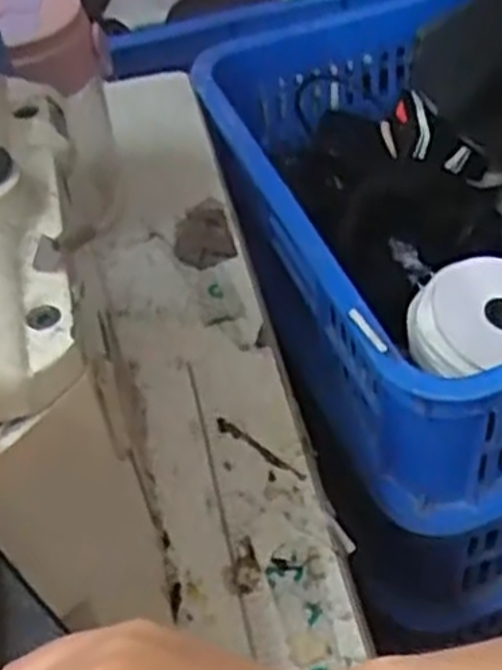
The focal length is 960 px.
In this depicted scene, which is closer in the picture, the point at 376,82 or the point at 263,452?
the point at 263,452

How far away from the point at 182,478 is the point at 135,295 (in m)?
0.150

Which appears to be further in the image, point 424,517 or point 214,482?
point 424,517

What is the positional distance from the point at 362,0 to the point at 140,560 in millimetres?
518

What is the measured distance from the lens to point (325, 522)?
49.4cm

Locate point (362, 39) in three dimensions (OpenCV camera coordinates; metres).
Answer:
(0.092, -0.240, 0.795)

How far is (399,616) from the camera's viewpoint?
740 millimetres

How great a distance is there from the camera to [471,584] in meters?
0.733

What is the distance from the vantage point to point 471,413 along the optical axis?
0.544m

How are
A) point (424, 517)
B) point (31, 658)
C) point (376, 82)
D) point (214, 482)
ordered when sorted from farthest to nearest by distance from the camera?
point (376, 82) → point (424, 517) → point (214, 482) → point (31, 658)

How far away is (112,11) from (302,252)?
0.429 meters

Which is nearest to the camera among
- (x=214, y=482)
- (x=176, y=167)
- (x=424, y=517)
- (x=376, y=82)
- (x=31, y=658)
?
(x=31, y=658)

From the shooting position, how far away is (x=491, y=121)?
0.730m

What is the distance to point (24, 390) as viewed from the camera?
31.5cm

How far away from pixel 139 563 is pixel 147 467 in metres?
0.057

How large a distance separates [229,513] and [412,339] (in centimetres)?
24.9

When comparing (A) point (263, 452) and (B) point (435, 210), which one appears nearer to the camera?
(A) point (263, 452)

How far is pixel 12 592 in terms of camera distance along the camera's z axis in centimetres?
27.7

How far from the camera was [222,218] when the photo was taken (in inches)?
25.58

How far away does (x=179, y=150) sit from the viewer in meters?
0.715

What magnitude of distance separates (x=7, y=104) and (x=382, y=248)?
41.6 cm

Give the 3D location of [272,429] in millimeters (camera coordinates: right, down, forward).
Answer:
(12, 54, 535)

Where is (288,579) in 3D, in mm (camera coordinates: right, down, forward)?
(19, 123, 474)
